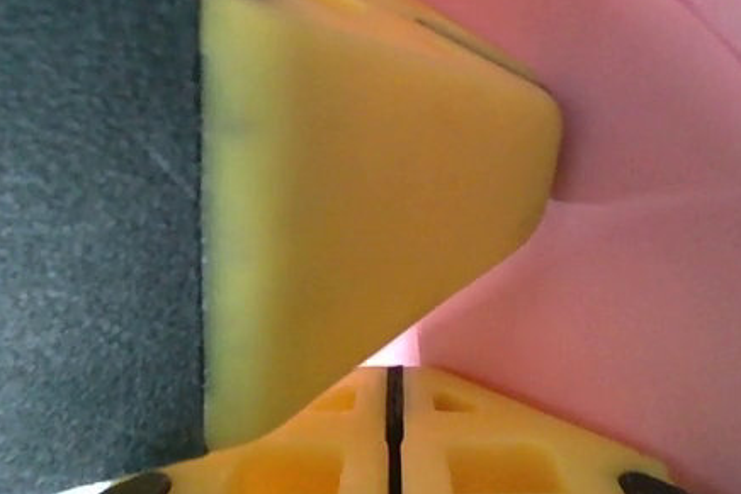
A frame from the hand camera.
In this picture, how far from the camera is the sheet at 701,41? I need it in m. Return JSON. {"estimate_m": 0.058}
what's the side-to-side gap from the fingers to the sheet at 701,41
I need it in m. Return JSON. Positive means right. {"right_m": 0.026}
